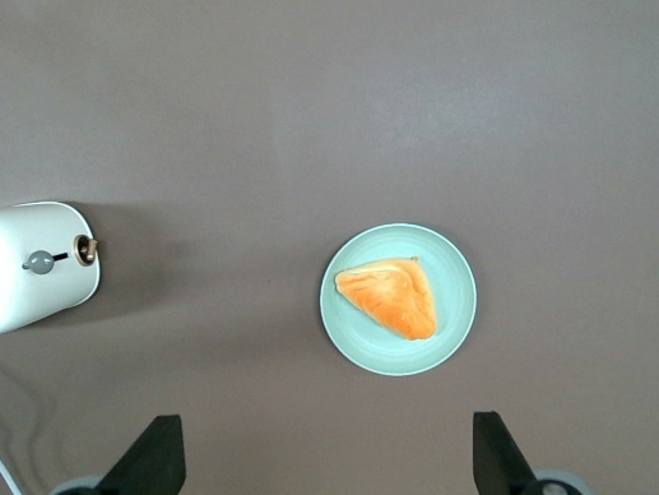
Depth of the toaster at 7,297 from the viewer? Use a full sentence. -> Relative to the camera, the toaster at 7,297 sits at a depth of 19.9 in.
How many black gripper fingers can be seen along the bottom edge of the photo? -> There are two black gripper fingers.
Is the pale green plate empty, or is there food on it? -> The plate has food on it.
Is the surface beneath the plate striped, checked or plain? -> Plain
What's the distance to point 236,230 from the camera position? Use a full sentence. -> The z-distance from the camera to point 236,230 is 25.4 in.
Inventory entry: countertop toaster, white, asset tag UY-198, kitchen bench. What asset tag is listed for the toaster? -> UY-198
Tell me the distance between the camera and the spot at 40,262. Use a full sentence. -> The depth of the spot at 40,262 is 20.3 in.
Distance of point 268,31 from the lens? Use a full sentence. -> Seen from the camera, point 268,31 lies at a depth of 23.9 in.
